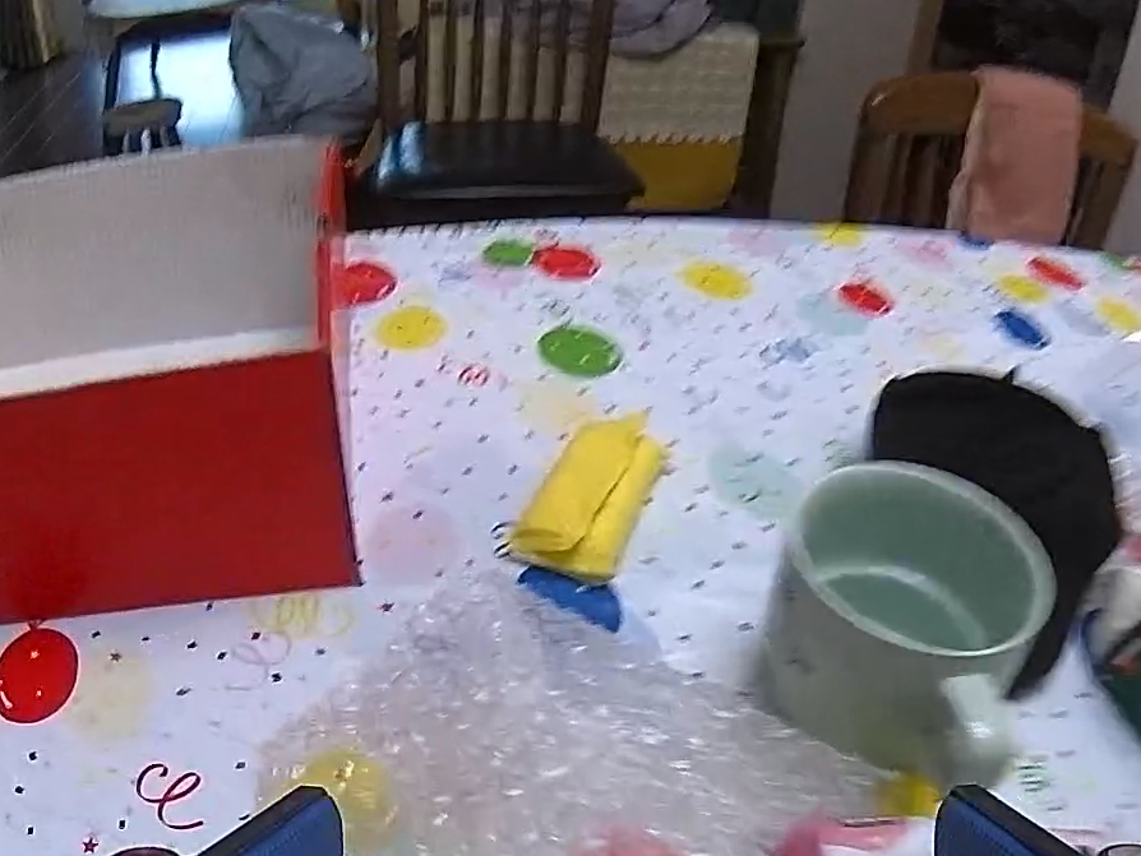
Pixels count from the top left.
Input: From the viewpoint of someone looking out from the camera, is the pale mug on their right or left?
Output: Right.
Input: Which side edge of the image, left or right, would the pale mug reach first if pushed sideways along the shortest route out?
Output: Right.
Input: For someone behind the camera facing the same way, is the red cardboard box seen at column 72, row 388 on their left-hand side?
Output: Yes.
